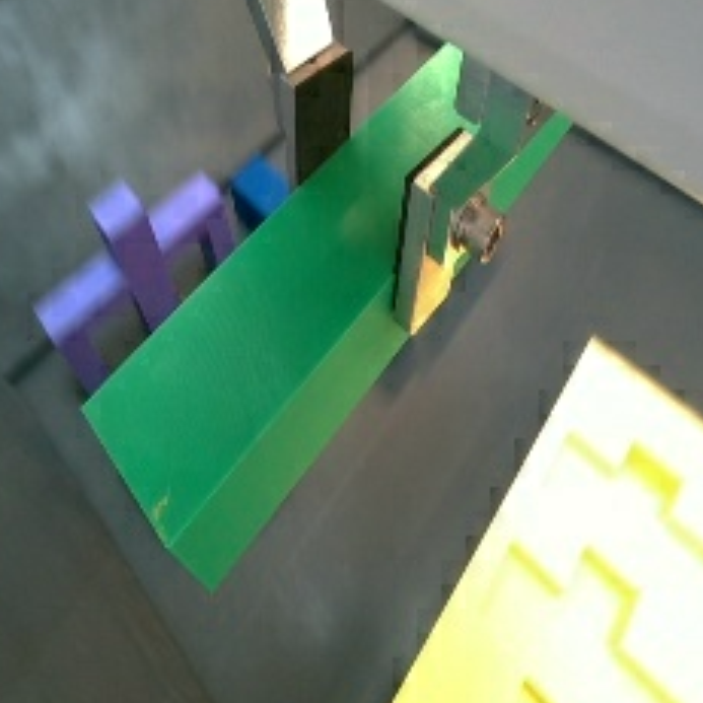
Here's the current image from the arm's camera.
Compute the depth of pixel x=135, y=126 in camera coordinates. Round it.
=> roughly 44 centimeters
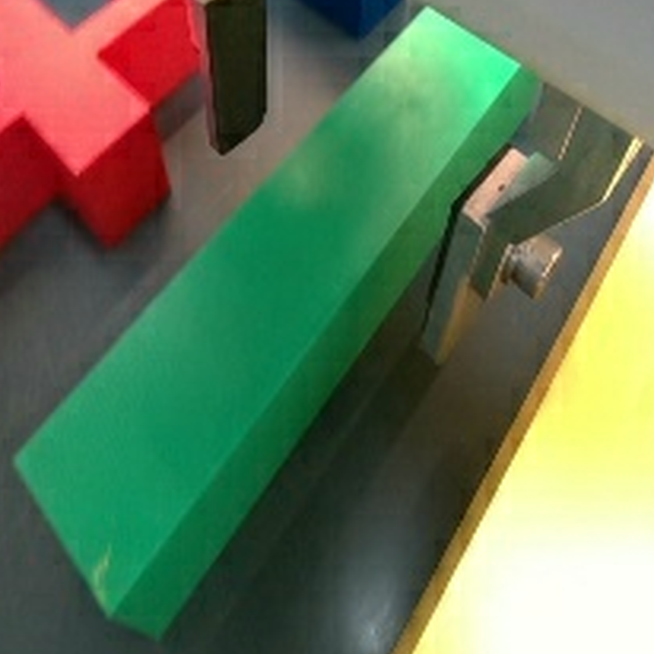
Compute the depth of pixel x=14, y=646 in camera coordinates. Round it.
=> roughly 13 centimeters
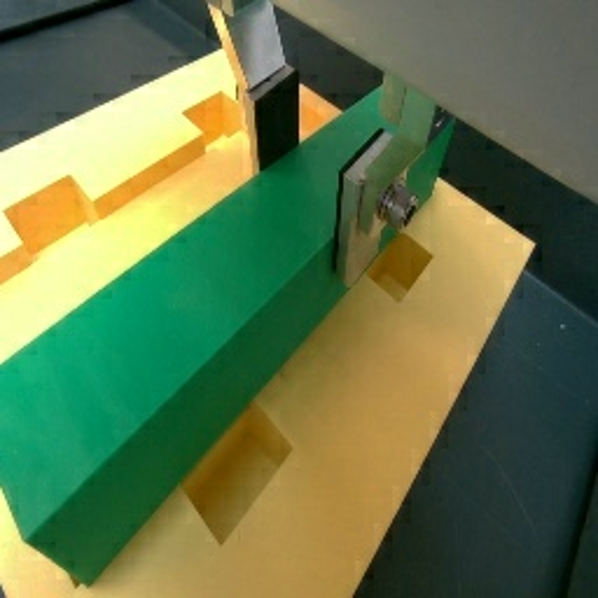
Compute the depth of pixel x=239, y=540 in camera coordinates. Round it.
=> roughly 11 centimeters
